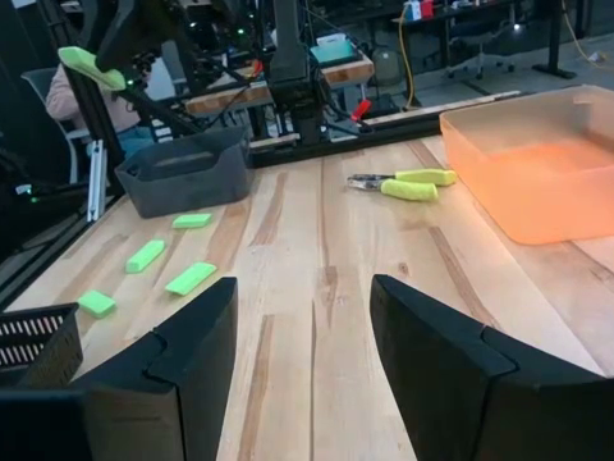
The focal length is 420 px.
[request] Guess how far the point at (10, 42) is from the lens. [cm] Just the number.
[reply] 302.0
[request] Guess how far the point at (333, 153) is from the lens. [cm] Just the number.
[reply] 72.5
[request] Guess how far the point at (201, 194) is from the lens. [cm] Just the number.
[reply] 59.6
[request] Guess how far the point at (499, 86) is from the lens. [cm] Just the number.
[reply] 394.9
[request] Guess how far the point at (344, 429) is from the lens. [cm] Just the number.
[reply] 25.4
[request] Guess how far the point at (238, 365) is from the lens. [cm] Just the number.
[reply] 31.8
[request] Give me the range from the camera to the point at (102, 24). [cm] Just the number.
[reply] 34.8
